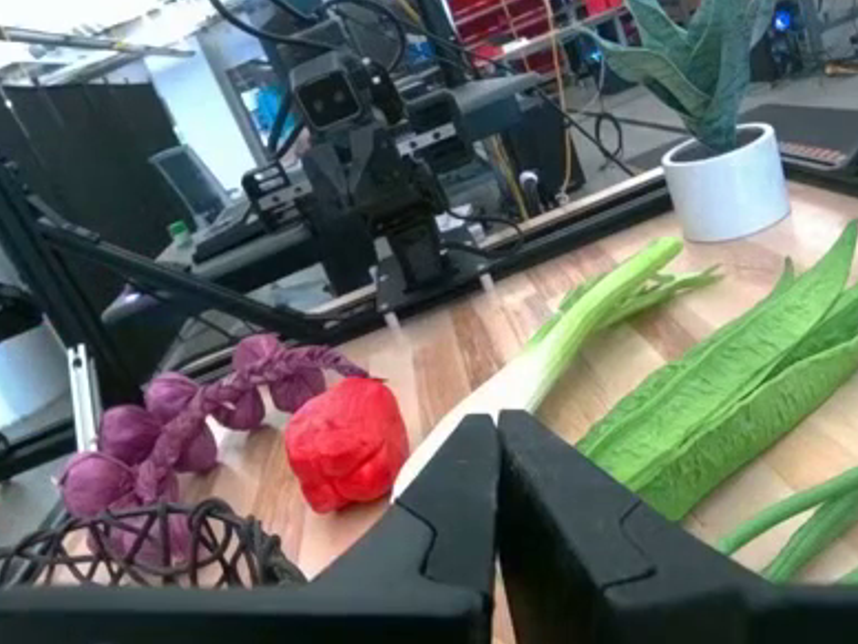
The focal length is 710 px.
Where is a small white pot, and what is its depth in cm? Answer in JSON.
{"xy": [724, 187], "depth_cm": 61.6}
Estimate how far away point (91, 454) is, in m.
0.51
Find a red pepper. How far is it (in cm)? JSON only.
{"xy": [346, 434], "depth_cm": 44.8}
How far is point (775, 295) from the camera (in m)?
0.44
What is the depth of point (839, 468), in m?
0.34
